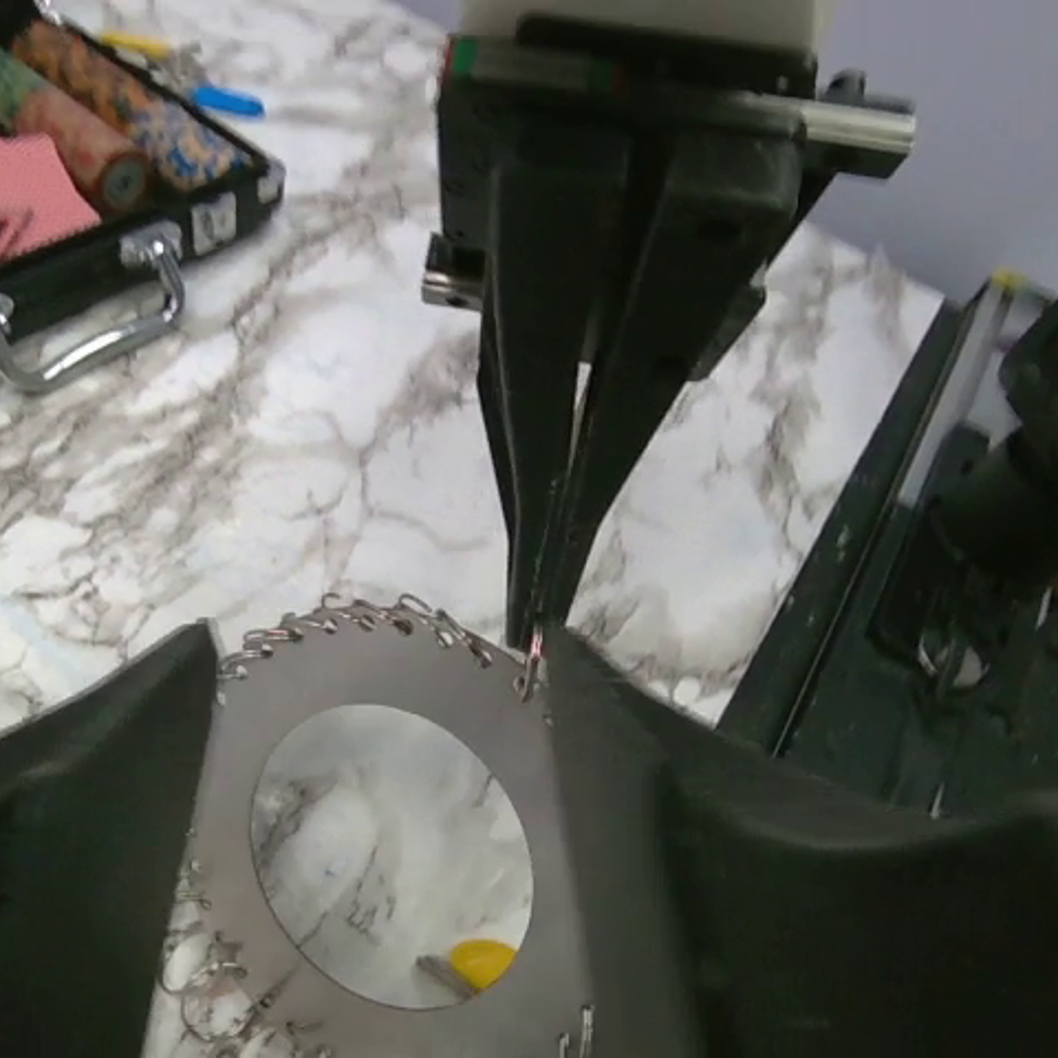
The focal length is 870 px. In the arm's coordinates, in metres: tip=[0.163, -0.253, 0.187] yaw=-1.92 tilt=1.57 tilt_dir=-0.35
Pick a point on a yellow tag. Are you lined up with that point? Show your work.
Yellow tag: at (481, 959)
Spot straight below the gripper: (292, 928)
Error right in the image ≈ 0.060 m
Error up in the image ≈ -0.009 m
Image right, in the arm's axes = (cos(yaw), sin(yaw)) = (cos(-1.92), sin(-1.92)) = (-0.342, -0.940)
Image up, in the arm's axes = (-sin(yaw), cos(yaw)) = (0.940, -0.342)
Move = error right × image right + error up × image up = 0.060 × (-0.342, -0.940) + (-0.009) × (0.940, -0.342) = (-0.029, -0.053) m
New position = tip + move = (0.163, -0.253) + (-0.029, -0.053) = (0.134, -0.306) m
Distance to move = √((-0.029)² + (-0.053)²) = 0.060 m
Lined up (within 0.02 m)? 0.060 ≥ 0.02, so no
